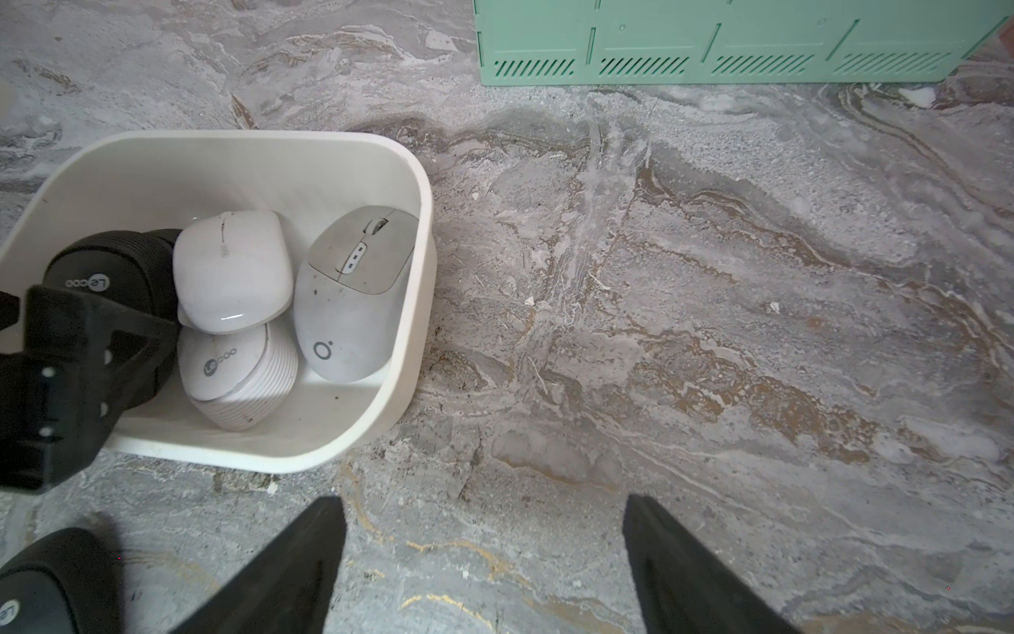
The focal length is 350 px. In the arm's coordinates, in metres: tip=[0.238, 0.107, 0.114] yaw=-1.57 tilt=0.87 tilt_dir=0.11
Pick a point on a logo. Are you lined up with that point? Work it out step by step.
Logo: at (213, 362)
Spot straight below the gripper: (513, 493)
Offset right in the image ≈ -0.164 m
Offset up in the image ≈ 0.062 m
Image right, in the arm's axes = (cos(yaw), sin(yaw)) = (cos(-1.57), sin(-1.57)) = (0.001, -1.000)
Image up, in the arm's axes = (-sin(yaw), cos(yaw)) = (1.000, 0.001)
Move = offset right × image right + offset up × image up = -0.164 × (0.001, -1.000) + 0.062 × (1.000, 0.001) = (0.062, 0.164) m
New position = tip + move = (0.238, 0.107) + (0.062, 0.164) = (0.300, 0.271) m
Distance to move = √(0.062² + 0.164²) = 0.175 m
Lined up (within 0.02 m)? 0.175 ≥ 0.02, so no
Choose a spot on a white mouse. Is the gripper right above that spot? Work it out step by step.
White mouse: at (354, 271)
Spot straight below the gripper: (513, 493)
Offset right in the image ≈ -0.085 m
Offset up in the image ≈ 0.107 m
Image right, in the arm's axes = (cos(yaw), sin(yaw)) = (cos(-1.57), sin(-1.57)) = (0.001, -1.000)
Image up, in the arm's axes = (-sin(yaw), cos(yaw)) = (1.000, 0.001)
Move = offset right × image right + offset up × image up = -0.085 × (0.001, -1.000) + 0.107 × (1.000, 0.001) = (0.107, 0.085) m
New position = tip + move = (0.238, 0.107) + (0.107, 0.085) = (0.345, 0.192) m
Distance to move = √(0.107² + 0.085²) = 0.137 m
Lined up (within 0.02 m)? 0.137 ≥ 0.02, so no
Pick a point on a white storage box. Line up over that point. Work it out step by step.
White storage box: at (146, 181)
Spot straight below the gripper: (513, 493)
Offset right in the image ≈ -0.241 m
Offset up in the image ≈ 0.177 m
Image right, in the arm's axes = (cos(yaw), sin(yaw)) = (cos(-1.57), sin(-1.57)) = (0.001, -1.000)
Image up, in the arm's axes = (-sin(yaw), cos(yaw)) = (1.000, 0.001)
Move = offset right × image right + offset up × image up = -0.241 × (0.001, -1.000) + 0.177 × (1.000, 0.001) = (0.177, 0.241) m
New position = tip + move = (0.238, 0.107) + (0.177, 0.241) = (0.415, 0.348) m
Distance to move = √(0.177² + 0.241²) = 0.299 m
Lined up before the move (within 0.02 m)? 0.299 ≥ 0.02, so no
